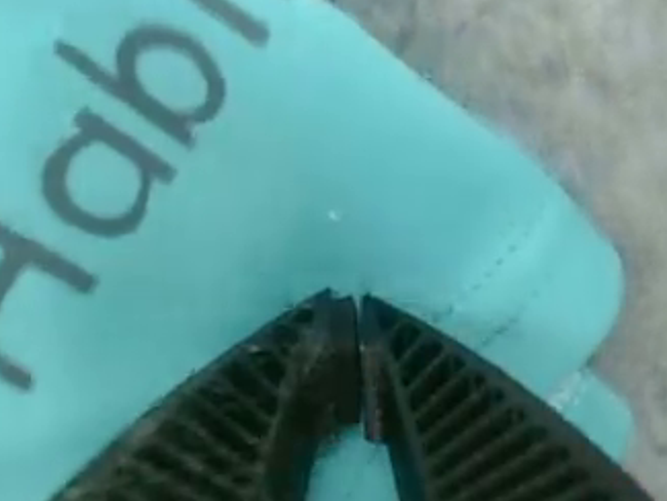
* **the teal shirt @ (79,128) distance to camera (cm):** 11.6
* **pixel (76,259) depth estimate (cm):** 12.0
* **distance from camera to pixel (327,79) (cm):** 11.7
